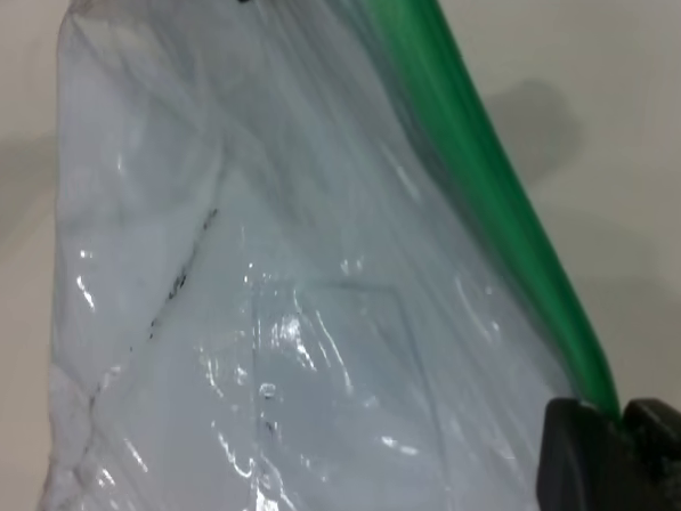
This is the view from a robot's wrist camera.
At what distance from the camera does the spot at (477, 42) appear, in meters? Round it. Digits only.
0.30
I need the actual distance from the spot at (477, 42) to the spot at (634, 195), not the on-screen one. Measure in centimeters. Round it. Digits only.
11
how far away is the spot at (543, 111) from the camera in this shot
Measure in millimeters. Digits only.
268
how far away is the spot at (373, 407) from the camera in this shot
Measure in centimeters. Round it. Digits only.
23
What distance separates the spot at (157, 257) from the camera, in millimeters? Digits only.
301
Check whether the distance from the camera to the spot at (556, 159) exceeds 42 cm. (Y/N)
N.
